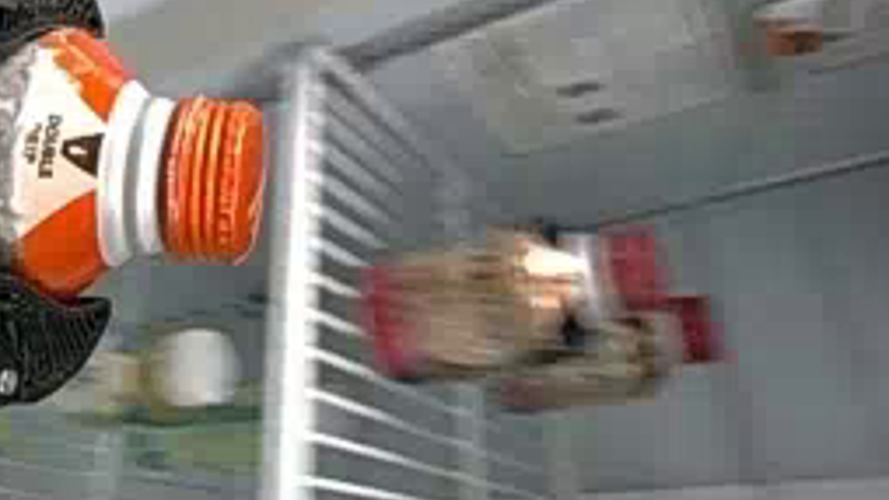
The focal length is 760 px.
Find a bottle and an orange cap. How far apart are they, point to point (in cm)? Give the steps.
Bottle: pixel (26, 169), depth ≈ 14.8 cm
Orange cap: pixel (215, 141), depth ≈ 17.1 cm
Gap across the image ≈ 3.4 cm
Depth gap = 17.1 − 14.8 = 2.3 cm
Distance = √(gap across the image² + depth gap²) = √(3.4² + 2.3²) = 4.1 cm
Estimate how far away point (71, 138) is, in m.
0.155
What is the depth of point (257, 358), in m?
0.690
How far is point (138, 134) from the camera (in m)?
0.164
